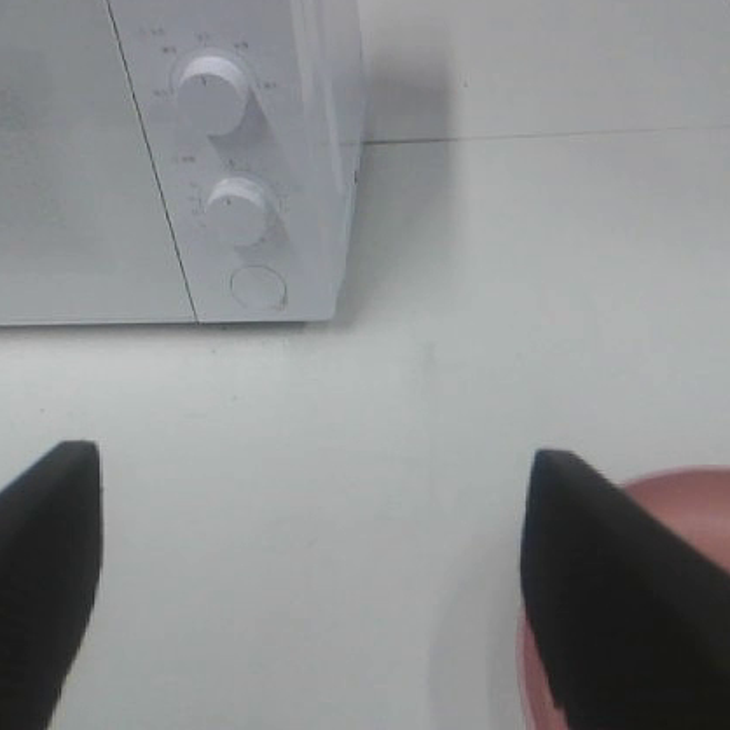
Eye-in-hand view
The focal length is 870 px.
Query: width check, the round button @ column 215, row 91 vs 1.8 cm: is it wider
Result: Yes
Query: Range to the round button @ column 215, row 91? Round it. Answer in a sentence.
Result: The distance from the camera to the round button @ column 215, row 91 is 44 cm.
